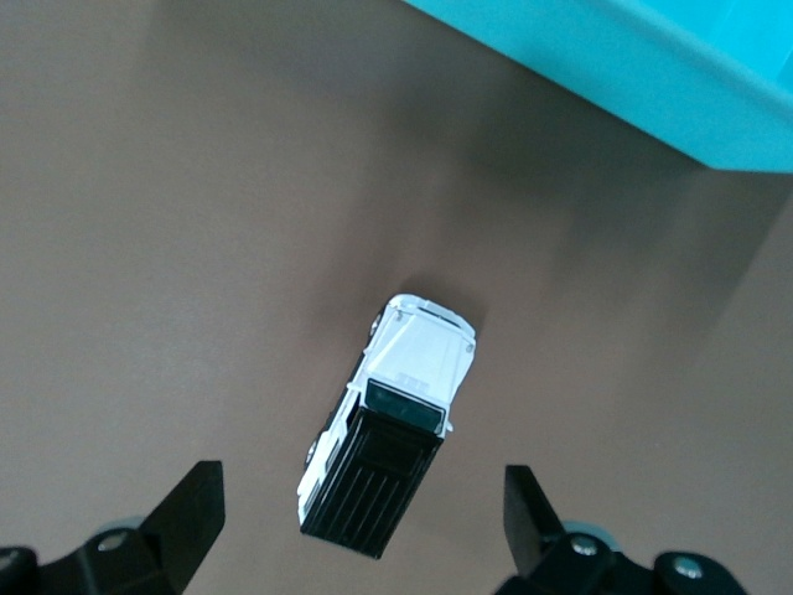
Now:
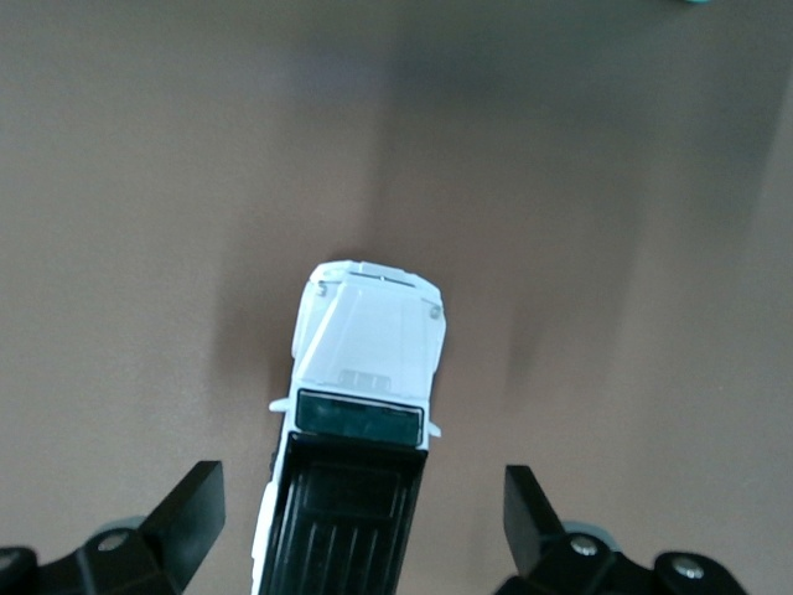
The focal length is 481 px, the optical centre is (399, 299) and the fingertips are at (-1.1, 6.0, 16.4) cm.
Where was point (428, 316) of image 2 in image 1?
[464, 349]
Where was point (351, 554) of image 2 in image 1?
[378, 492]
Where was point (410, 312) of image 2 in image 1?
[453, 345]
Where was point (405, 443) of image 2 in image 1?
[429, 430]
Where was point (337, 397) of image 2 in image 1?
[392, 389]
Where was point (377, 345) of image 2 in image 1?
[425, 361]
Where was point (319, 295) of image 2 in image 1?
[395, 319]
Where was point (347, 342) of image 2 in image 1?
[407, 355]
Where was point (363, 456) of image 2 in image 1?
[402, 432]
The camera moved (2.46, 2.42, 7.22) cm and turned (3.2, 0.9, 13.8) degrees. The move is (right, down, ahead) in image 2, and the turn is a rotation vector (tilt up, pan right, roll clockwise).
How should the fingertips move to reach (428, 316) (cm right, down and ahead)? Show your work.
Same point in image 1: (464, 349)
Lens distortion: small
Without the rotation = (464, 349) rotated by (-3.2, -0.9, -13.8) degrees = (470, 360)
Disparity in y = 360 - 316 = 44 px
Pixels from centre = 360 - 299 = 61 px
Depth = (focal length * move down - pixels from centre * move ahead) / disparity = (481 * 2.42 - 61 * 7.22) / 44 = (1164.02 - 440.42) / 44 = 723.6 / 44 = 16.4 cm
Right of the camera = (x - centre x) * depth / focal length = (428 - 399) * 16.4 / 481 = 1.0 cm
Down from the camera = (y - centre y) * depth / focal length = (316 - 299) * 16.4 / 481 = 0.6 cm
From the fingertips = (right, down, depth) - fingertips = (1.0, 0.6, 16.4) - (-1.1, 6.0, 16.4) = (2.1, -5.4, 0.0) cm
Between the fingers? no
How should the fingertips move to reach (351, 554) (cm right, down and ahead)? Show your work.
Same point in image 1: (378, 492)
Lens distortion: small
Without the rotation = (378, 492) rotated by (-3.2, -0.9, -13.8) degrees = (421, 524)
Disparity in x = 421 - 351 = 70 px
Pixels from centre = 421 - 399 = 22 px
Depth = (focal length * move right - pixels from centre * move ahead) / disparity = (481 * 2.46 - 22 * 7.22) / 70 = (1183.26 - 158.84) / 70 = 1024.42 / 70 = 14.6 cm
Right of the camera = (x - centre x) * depth / focal length = (351 - 399) * 14.6 / 481 = -1.5 cm
Down from the camera = (y - centre y) * depth / focal length = (554 - 299) * 14.6 / 481 = 7.7 cm
From the fingertips = (right, down, depth) - fingertips = (-1.5, 7.7, 14.6) - (-1.1, 6.0, 16.4) = (-0.4, 1.7, -1.8) cm
Between the fingers? maybe
